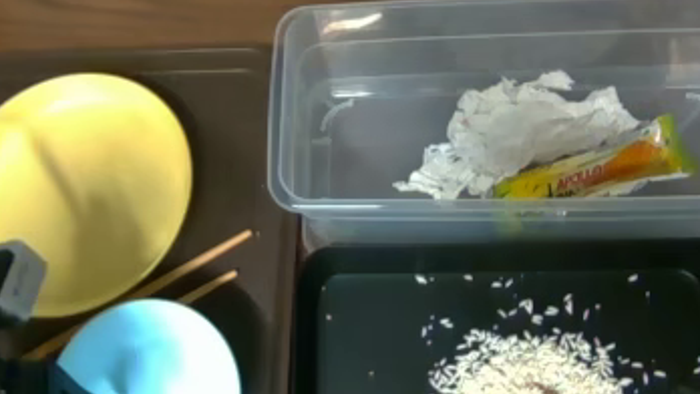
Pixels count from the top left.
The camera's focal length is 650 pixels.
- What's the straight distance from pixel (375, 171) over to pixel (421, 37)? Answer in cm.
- ~9.8 cm
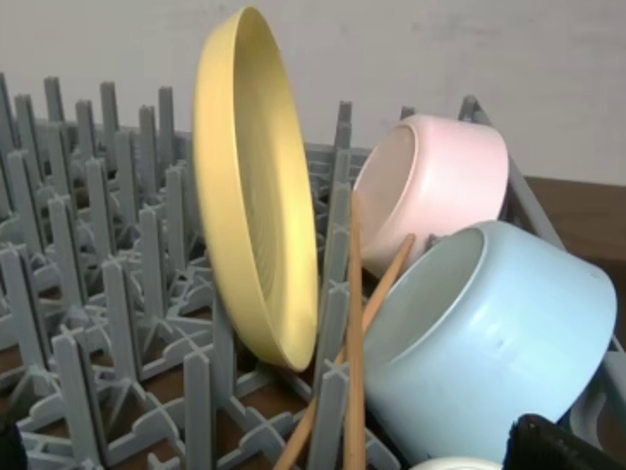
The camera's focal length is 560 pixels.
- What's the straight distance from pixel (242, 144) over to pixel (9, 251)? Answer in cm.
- ~13.7 cm
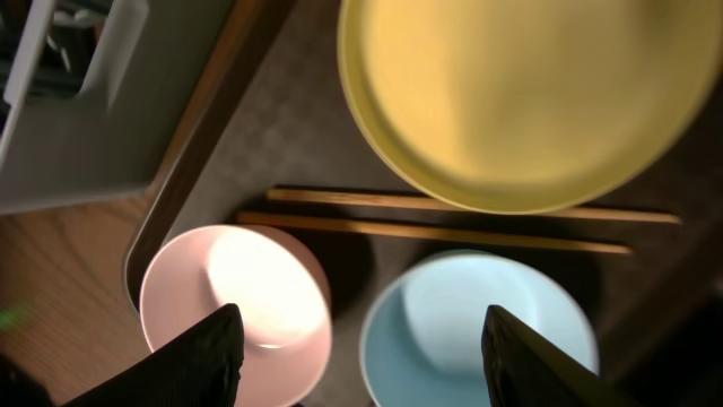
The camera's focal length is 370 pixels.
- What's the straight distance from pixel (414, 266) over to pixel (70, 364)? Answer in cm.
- ~30.0 cm
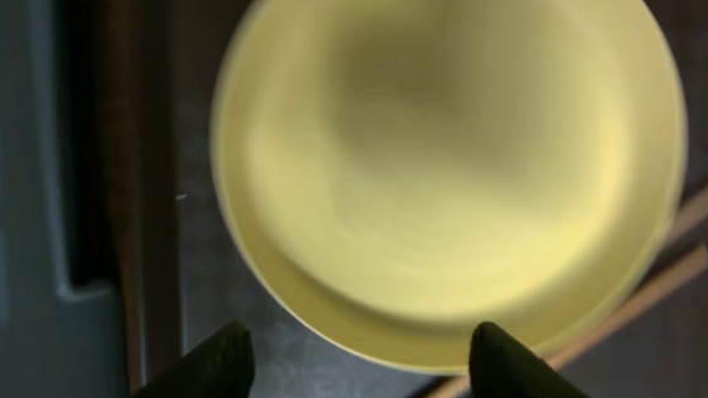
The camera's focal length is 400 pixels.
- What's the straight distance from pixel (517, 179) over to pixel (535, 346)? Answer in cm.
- ~7.4 cm
